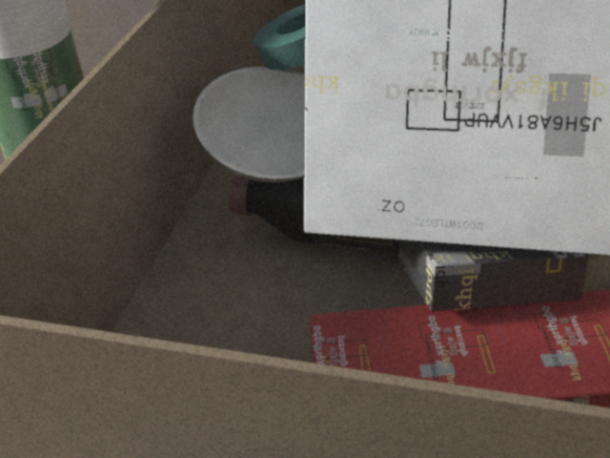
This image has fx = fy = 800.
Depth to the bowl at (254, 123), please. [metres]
0.612 m
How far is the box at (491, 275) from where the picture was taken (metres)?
0.447 m
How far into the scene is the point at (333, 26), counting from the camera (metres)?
0.433 m
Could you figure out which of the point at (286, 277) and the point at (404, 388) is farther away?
the point at (286, 277)
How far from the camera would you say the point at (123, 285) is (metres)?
0.569 m
